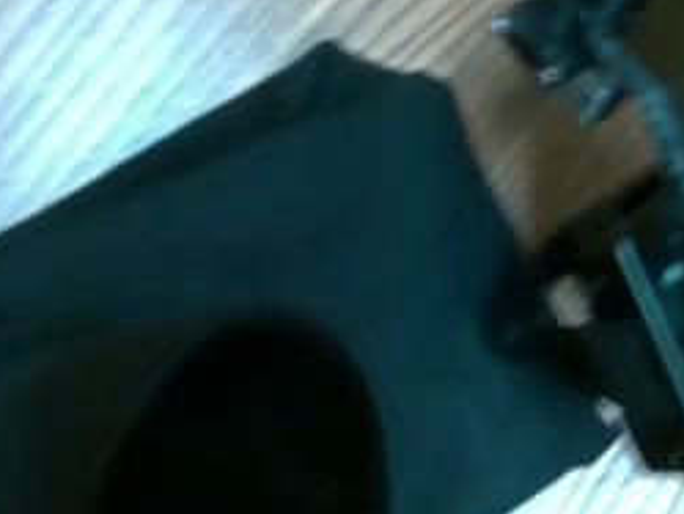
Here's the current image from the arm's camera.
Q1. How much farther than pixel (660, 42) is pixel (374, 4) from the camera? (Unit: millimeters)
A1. 102 millimeters

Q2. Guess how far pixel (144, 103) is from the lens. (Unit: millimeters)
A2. 306 millimeters

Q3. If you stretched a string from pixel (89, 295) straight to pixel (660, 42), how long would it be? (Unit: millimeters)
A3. 189 millimeters

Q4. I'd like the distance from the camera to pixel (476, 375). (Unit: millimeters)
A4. 309 millimeters

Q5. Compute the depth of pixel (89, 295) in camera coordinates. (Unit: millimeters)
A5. 294 millimeters

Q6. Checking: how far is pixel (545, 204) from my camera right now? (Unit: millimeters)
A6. 327 millimeters

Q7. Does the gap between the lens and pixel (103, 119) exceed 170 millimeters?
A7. yep

